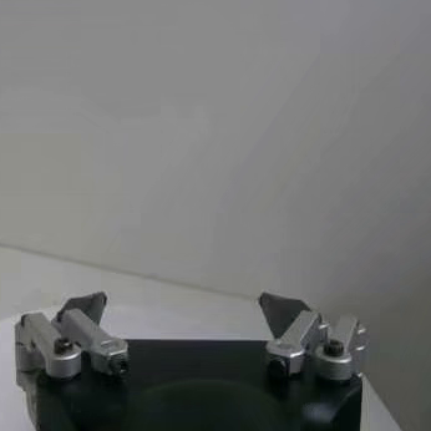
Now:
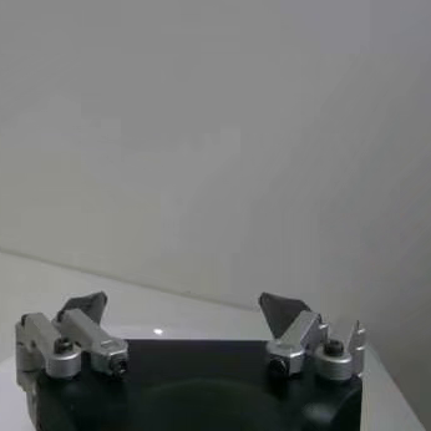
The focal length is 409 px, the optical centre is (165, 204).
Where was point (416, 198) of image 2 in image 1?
[371, 182]
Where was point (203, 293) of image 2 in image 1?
[167, 276]
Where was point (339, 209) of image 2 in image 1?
[299, 192]
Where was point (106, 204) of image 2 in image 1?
[69, 187]
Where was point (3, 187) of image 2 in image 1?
out of view
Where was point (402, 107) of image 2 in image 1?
[360, 93]
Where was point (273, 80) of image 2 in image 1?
[237, 63]
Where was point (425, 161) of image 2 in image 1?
[380, 145]
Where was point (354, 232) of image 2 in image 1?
[313, 214]
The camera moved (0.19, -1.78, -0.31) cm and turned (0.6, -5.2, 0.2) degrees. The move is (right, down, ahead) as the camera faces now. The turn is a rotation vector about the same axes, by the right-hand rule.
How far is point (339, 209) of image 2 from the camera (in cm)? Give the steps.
In image 1: (299, 192)
Lens distortion: small
With the camera's turn undone = (299, 192) rotated by (-0.6, 5.2, -0.2) degrees = (341, 195)
Parallax in y = 195 - 209 = -14 px
Pixels from centre = 195 - 204 = -9 px
Depth = (focal length * move down - pixels from centre * move ahead) / parallax = (409 * (-1.78) - (-9) * (-0.31)) / (-14) = (-728.02 - 2.79) / (-14) = -730.81 / (-14) = 52.2 cm
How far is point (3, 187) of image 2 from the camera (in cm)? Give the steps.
In image 1: out of view, so can't triangulate
Depth by eye ~ 58.8 cm
